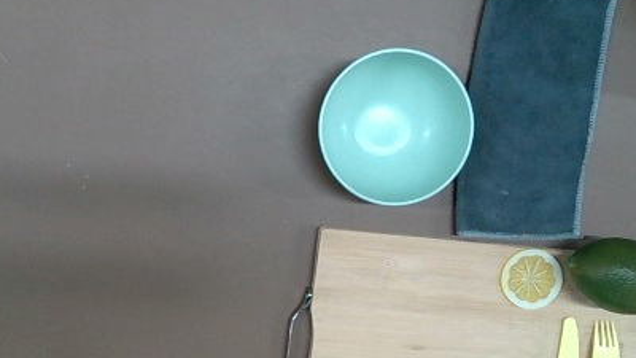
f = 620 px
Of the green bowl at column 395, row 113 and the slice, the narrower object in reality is the slice.
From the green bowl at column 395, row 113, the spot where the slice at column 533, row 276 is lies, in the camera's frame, 13.6 cm right, 15.1 cm down and 1.8 cm forward.
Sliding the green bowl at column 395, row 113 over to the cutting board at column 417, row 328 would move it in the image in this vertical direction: down.
